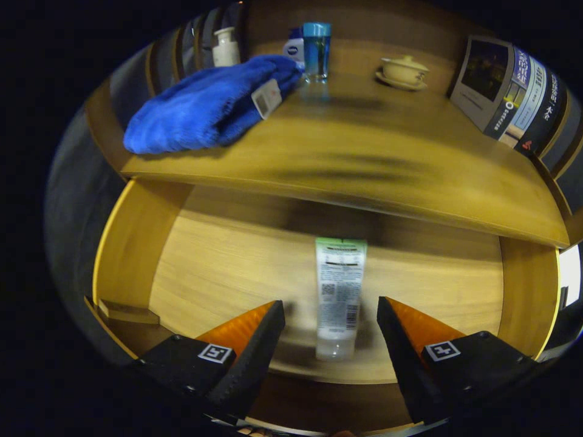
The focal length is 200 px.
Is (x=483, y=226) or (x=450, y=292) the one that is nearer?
(x=483, y=226)

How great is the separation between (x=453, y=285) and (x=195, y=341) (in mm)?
260

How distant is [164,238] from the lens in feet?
0.82

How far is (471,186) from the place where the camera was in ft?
0.34

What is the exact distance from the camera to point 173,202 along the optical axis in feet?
0.85

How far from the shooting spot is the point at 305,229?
0.751ft

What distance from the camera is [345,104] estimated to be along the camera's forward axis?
18.0 cm

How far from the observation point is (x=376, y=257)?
198 mm

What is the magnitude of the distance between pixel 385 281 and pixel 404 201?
0.12m

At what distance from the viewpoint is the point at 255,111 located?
156 mm

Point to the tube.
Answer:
(337,291)

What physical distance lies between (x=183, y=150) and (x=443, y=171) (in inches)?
9.06

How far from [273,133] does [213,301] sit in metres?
0.21

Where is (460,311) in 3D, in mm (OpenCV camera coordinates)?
(195, 129, 147)

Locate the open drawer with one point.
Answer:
(120, 243)

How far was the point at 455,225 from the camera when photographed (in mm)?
98

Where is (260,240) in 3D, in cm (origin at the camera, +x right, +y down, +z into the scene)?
(-3.7, 2.8, 23.1)

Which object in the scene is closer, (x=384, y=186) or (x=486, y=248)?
(x=384, y=186)

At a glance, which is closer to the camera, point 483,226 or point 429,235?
point 483,226
